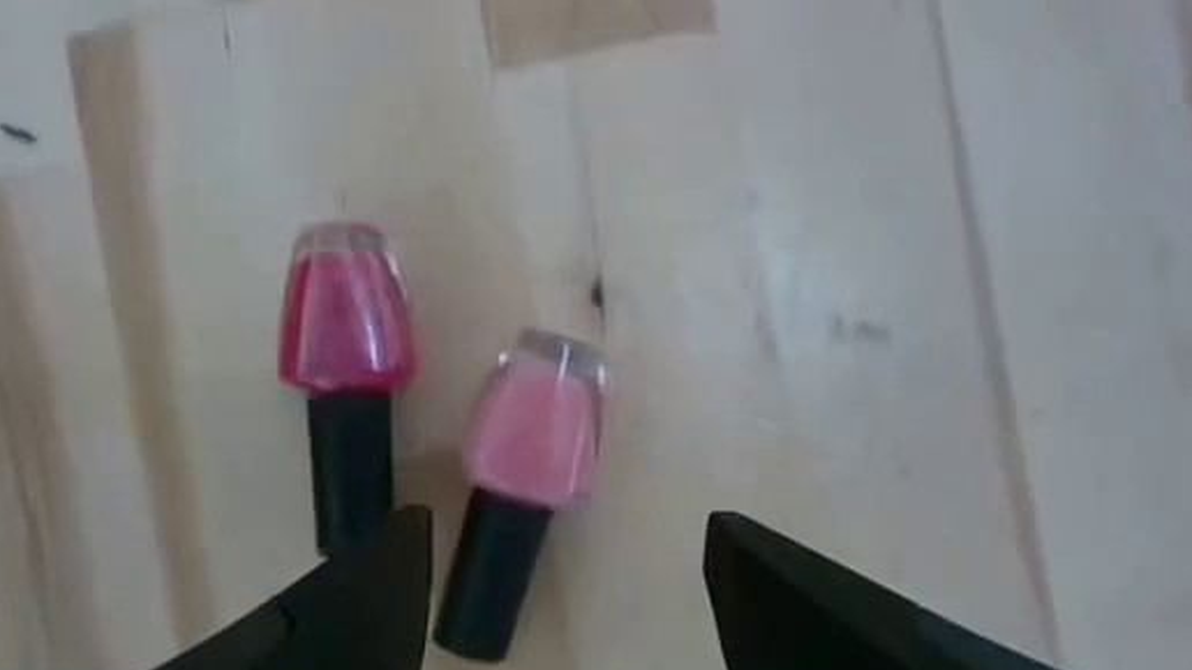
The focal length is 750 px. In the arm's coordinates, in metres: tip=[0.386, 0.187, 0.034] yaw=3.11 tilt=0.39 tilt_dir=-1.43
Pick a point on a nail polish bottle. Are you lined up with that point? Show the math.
Nail polish bottle: pixel (532, 444)
Spot straight below the gripper: (563, 510)
Error right in the image ≈ -0.005 m
Error up in the image ≈ 0.013 m
Image right, in the arm's axes = (cos(yaw), sin(yaw)) = (cos(3.11), sin(3.11)) = (-1.000, 0.032)
Image up, in the arm's axes = (-sin(yaw), cos(yaw)) = (-0.032, -1.000)
Move = error right * image right + error up * image up = -0.005 * (-1.000, 0.032) + 0.013 * (-0.032, -1.000) = (0.005, -0.013) m
Target = tip + move = (0.386, 0.187) + (0.005, -0.013) = (0.391, 0.174) m
Distance to move = sqrt(0.005^2 + (-0.013)^2) = 0.014 m
Lined up (within 0.02 m)? 0.014 < 0.02, so yes
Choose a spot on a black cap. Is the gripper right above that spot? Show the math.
Black cap: pixel (502, 539)
Spot straight below the gripper: (563, 510)
Error right in the image ≈ -0.012 m
Error up in the image ≈ -0.006 m
Image right, in the arm's axes = (cos(yaw), sin(yaw)) = (cos(3.11), sin(3.11)) = (-1.000, 0.032)
Image up, in the arm's axes = (-sin(yaw), cos(yaw)) = (-0.032, -1.000)
Move = error right * image right + error up * image up = -0.012 * (-1.000, 0.032) + (-0.006) * (-0.032, -1.000) = (0.012, 0.006) m
Target = tip + move = (0.386, 0.187) + (0.012, 0.006) = (0.398, 0.193) m
Distance to move = sqrt(0.012^2 + 0.006^2) = 0.013 m
Lined up (within 0.02 m)? 0.013 < 0.02, so yes
